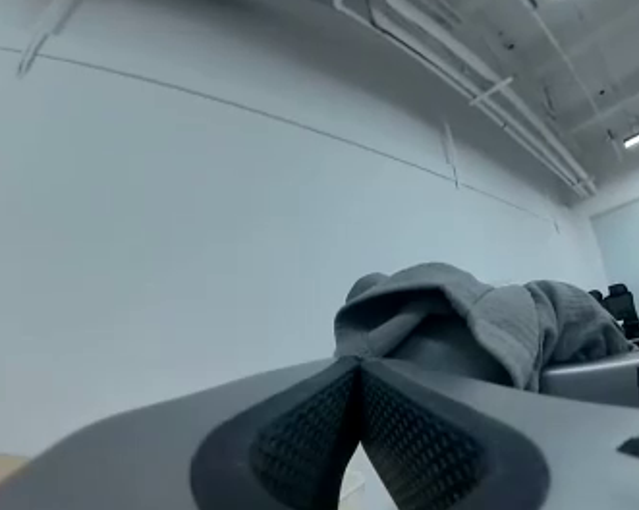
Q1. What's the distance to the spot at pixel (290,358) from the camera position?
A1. Roughly 114 cm from the viewpoint.

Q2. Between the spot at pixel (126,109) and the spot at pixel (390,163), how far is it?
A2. The distance is about 147 cm.

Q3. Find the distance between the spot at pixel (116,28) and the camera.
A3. Roughly 103 cm from the viewpoint.

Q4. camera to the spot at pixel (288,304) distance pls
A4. 119 cm.

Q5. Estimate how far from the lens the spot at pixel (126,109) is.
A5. I'd estimate 101 cm.

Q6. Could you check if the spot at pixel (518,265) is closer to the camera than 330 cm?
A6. yes

